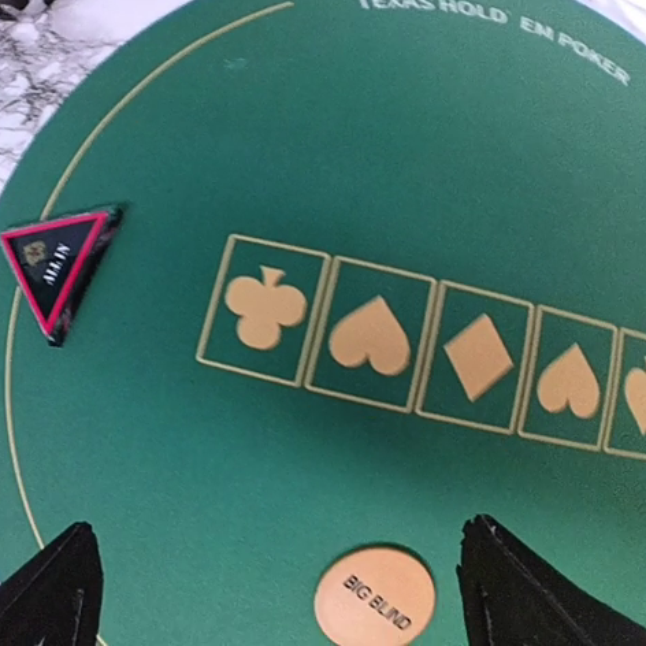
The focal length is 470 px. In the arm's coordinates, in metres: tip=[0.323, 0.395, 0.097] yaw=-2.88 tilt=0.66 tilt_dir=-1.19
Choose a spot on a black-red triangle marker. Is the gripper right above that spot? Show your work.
Black-red triangle marker: at (56, 255)
Where the gripper would land: (301, 488)
Error right in the image ≈ -0.106 m
Error up in the image ≈ 0.098 m
Image right, in the arm's axes = (cos(yaw), sin(yaw)) = (cos(-2.88), sin(-2.88)) = (-0.966, -0.259)
Image up, in the arm's axes = (-sin(yaw), cos(yaw)) = (0.259, -0.966)
Move = error right * image right + error up * image up = -0.106 * (-0.966, -0.259) + 0.098 * (0.259, -0.966) = (0.128, -0.067) m
Target = tip + move = (0.323, 0.395) + (0.128, -0.067) = (0.451, 0.328) m
Distance to move = sqrt(0.128^2 + (-0.067)^2) = 0.144 m
Lined up (within 0.02 m)? 0.144 >= 0.02, so no
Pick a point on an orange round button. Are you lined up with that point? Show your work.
Orange round button: at (375, 597)
Where the gripper would land: (301, 488)
Error right in the image ≈ 0.030 m
Error up in the image ≈ -0.048 m
Image right, in the arm's axes = (cos(yaw), sin(yaw)) = (cos(-2.88), sin(-2.88)) = (-0.966, -0.259)
Image up, in the arm's axes = (-sin(yaw), cos(yaw)) = (0.259, -0.966)
Move = error right * image right + error up * image up = 0.030 * (-0.966, -0.259) + (-0.048) * (0.259, -0.966) = (-0.041, 0.039) m
Target = tip + move = (0.323, 0.395) + (-0.041, 0.039) = (0.282, 0.434) m
Distance to move = sqrt((-0.041)^2 + 0.039^2) = 0.057 m
Lined up (within 0.02 m)? 0.057 >= 0.02, so no
